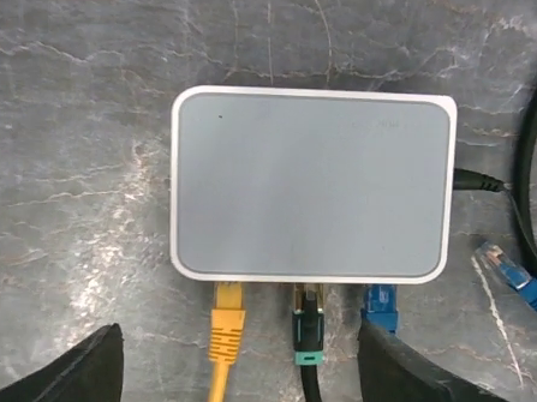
[request] Distance between the loose blue plug seen at column 500, row 268 and the grey switch seen at column 311, row 183 please
In millimeters, please.
[reply] 97 millimetres
[request] What is the maximum extent of the grey switch? In millimeters, please.
[reply] 103 millimetres
[request] gripper aperture needed for the grey switch? In millimeters, please.
[reply] 69 millimetres
[request] What's the depth to the loose blue plug? In millimeters, please.
[reply] 223 millimetres
